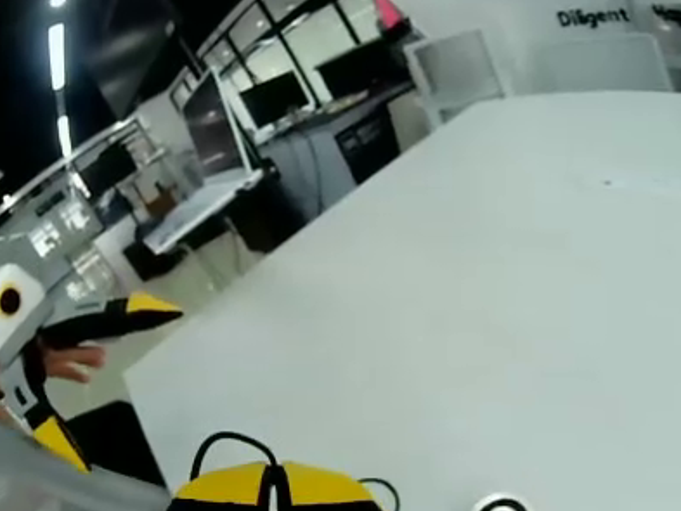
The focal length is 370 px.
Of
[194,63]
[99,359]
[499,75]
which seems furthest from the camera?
[499,75]

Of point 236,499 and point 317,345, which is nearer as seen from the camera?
point 236,499

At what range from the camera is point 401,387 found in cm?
28.4

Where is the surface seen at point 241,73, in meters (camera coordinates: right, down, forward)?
(-1.177, -2.385, 4.215)

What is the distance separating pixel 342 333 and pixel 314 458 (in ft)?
0.475

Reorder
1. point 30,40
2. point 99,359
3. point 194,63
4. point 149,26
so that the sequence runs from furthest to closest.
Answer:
point 30,40 → point 194,63 → point 149,26 → point 99,359

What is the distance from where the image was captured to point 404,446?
0.233 m

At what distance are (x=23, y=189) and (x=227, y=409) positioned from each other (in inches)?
211.55

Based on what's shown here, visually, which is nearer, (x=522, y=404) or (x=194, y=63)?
(x=522, y=404)

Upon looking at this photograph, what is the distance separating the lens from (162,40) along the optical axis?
18.10 inches

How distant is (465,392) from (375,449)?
0.080 metres

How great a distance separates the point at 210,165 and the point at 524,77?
1910mm

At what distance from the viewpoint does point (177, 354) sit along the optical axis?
46.4 cm

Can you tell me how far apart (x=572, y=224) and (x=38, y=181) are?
218.51 inches

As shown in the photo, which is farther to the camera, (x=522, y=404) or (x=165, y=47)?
(x=165, y=47)

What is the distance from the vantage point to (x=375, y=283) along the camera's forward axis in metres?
0.431

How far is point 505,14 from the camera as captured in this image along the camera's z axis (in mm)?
1644

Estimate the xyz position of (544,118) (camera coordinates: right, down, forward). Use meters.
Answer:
(0.474, -0.309, 0.698)

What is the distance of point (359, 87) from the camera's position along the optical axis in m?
3.159

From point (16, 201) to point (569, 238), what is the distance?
5.650m

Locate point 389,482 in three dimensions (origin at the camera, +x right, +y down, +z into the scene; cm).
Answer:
(3.9, 15.0, 21.1)

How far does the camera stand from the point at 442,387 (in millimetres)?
267

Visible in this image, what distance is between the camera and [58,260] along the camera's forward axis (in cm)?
395.3
